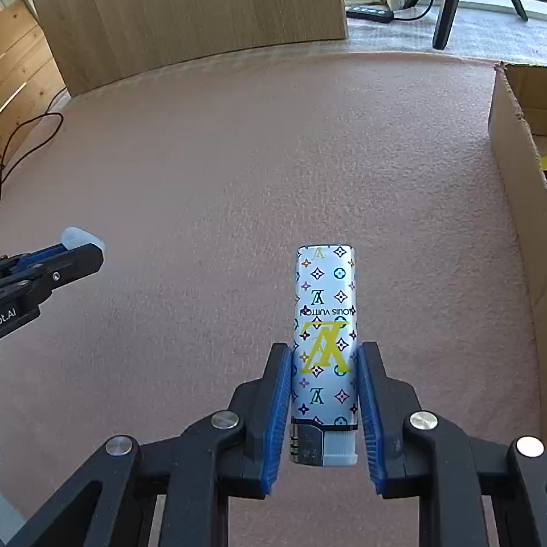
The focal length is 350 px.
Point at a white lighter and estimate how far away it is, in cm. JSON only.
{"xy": [322, 424], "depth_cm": 10.8}
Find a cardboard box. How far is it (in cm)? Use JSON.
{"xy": [541, 107], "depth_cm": 21.1}
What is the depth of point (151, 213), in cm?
27.3
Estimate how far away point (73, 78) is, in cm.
47.2
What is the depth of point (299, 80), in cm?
32.9
